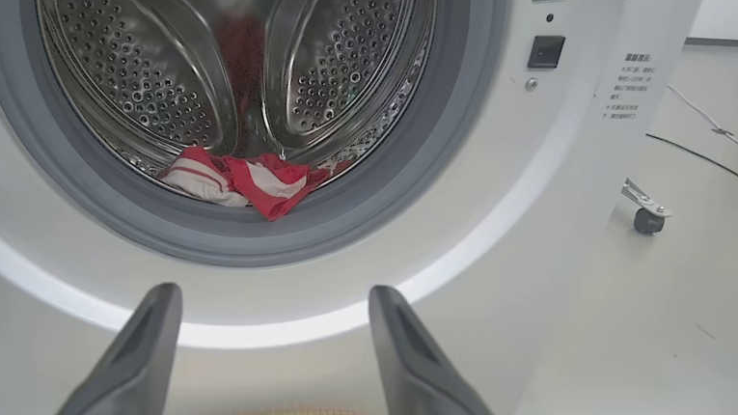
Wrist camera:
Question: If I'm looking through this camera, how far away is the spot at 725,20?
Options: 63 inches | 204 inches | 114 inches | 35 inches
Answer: 114 inches

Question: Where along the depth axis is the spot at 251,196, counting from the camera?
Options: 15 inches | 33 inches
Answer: 15 inches

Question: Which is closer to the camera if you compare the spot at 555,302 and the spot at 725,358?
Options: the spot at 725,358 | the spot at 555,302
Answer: the spot at 555,302

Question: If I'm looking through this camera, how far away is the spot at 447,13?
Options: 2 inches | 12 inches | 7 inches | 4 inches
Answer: 12 inches

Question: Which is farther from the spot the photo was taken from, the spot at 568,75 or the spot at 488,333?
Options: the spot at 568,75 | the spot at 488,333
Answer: the spot at 488,333

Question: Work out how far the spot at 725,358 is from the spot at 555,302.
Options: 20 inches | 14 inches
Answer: 20 inches

